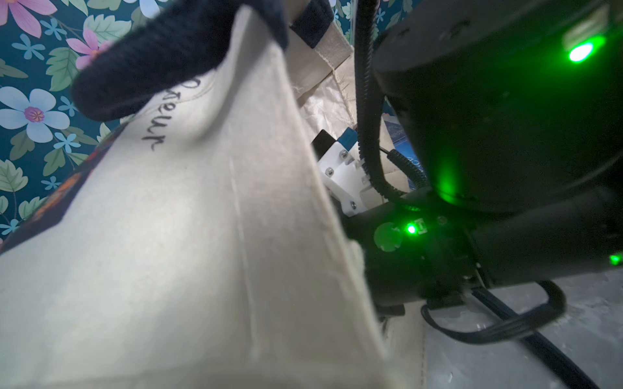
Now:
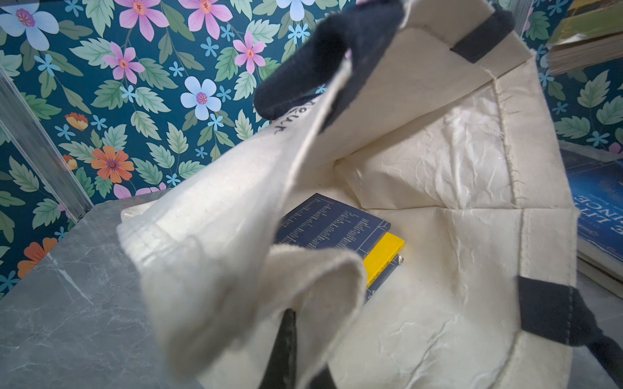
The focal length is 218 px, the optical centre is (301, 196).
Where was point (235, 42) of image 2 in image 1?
[70, 41]
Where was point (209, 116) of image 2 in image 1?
[54, 136]
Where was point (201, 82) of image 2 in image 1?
[26, 93]
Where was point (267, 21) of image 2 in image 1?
[112, 17]
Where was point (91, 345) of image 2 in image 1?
out of view
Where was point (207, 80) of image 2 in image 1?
[38, 90]
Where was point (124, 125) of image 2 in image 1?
out of view
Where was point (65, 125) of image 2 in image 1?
out of view
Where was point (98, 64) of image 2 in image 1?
out of view
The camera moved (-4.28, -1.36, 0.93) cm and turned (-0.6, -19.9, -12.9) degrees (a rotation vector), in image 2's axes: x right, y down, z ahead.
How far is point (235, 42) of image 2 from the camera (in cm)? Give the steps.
Match in image 1: (70, 41)
Lens distortion: small, but non-square pixels can throw off triangulation
Depth ≈ 47.5 cm
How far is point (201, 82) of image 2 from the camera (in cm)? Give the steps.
Match in image 1: (26, 93)
Lens distortion: small, but non-square pixels can throw off triangulation
Depth ≈ 49.3 cm
